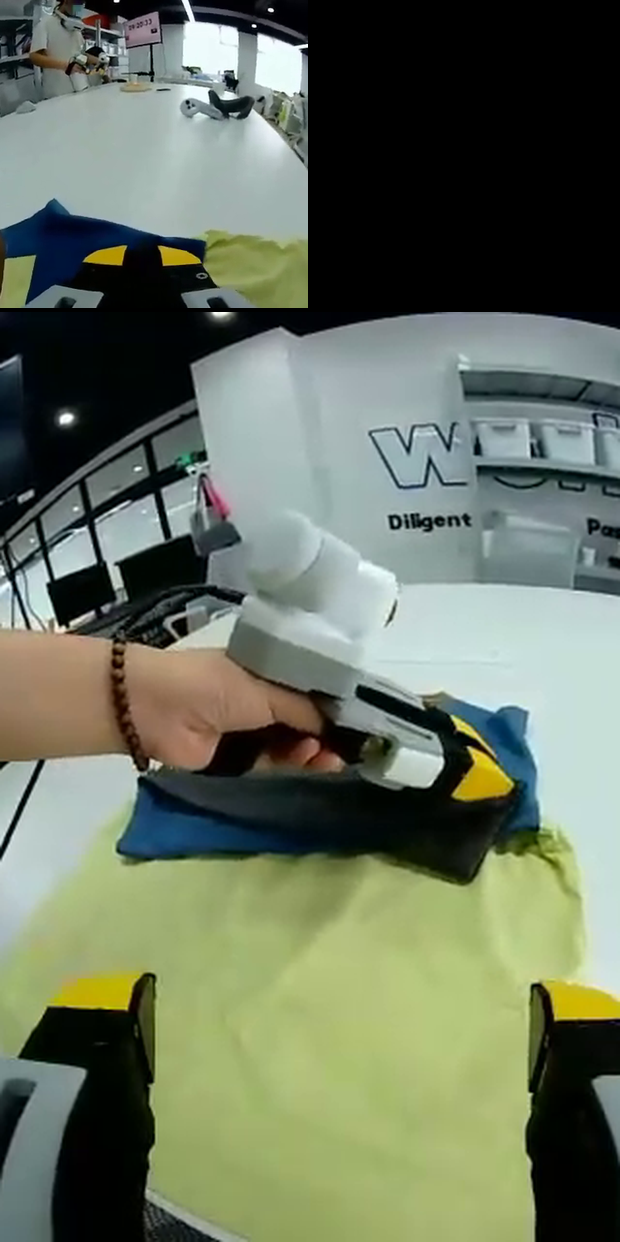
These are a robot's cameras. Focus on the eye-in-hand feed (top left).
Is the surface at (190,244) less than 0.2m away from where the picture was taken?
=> Yep
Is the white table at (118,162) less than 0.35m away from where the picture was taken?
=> Yep
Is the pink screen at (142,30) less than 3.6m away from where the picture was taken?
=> Yep
